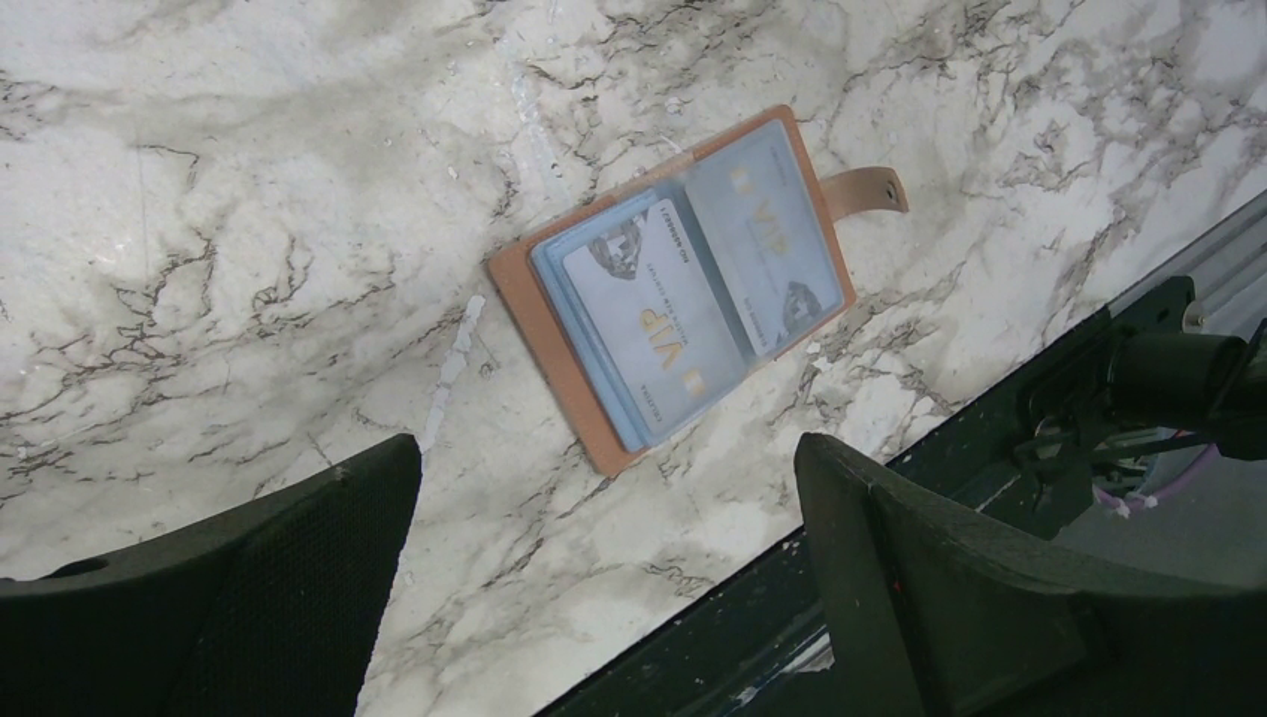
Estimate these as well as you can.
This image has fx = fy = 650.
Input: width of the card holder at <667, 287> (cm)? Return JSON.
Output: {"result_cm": 9.9}
